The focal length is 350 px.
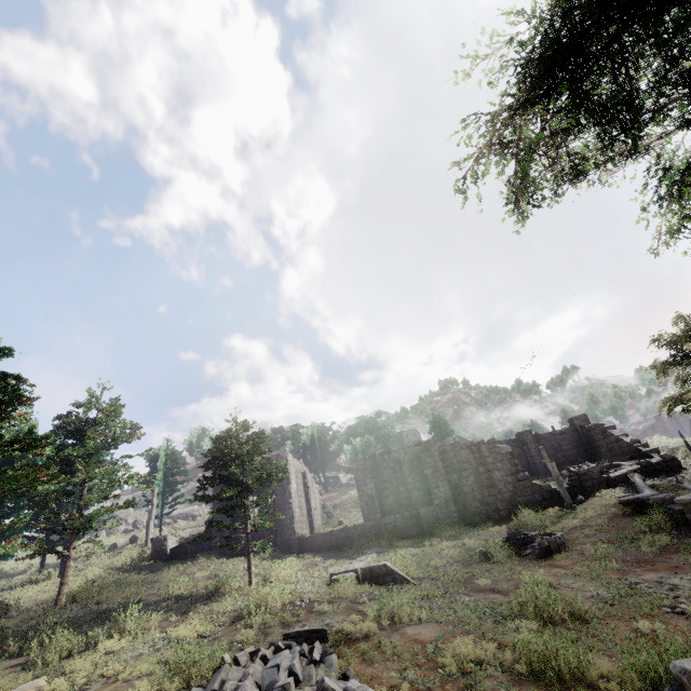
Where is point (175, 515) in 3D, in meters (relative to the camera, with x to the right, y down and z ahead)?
(-27.45, 27.45, 55.78)

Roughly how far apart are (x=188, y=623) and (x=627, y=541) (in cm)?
1700

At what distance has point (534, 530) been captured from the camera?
18703 millimetres

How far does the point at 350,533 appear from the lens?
23.8 m

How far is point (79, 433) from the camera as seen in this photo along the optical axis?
66.4 ft

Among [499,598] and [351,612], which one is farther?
[499,598]

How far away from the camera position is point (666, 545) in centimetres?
1306

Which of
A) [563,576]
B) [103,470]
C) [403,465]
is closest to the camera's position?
[563,576]

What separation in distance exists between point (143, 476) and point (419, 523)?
17.8 meters

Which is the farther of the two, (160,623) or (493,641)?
(160,623)

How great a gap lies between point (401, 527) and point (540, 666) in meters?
18.1

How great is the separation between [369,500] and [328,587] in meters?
10.9

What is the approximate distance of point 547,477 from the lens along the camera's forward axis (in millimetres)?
28141

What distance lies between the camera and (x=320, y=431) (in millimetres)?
66812

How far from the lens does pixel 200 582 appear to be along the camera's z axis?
16719mm

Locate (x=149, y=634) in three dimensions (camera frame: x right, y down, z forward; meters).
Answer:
(-6.35, 9.35, 11.19)

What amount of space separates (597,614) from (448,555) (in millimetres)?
8657

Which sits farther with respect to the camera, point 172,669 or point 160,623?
point 160,623

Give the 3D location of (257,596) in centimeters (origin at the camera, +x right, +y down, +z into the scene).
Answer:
(-316, 900, 1239)

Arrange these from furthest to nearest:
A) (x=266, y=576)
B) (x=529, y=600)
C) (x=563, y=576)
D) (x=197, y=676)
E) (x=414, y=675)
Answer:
(x=266, y=576), (x=563, y=576), (x=529, y=600), (x=197, y=676), (x=414, y=675)

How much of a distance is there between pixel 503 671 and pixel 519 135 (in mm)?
9689

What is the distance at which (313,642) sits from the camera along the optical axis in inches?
364

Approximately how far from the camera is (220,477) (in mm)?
16719
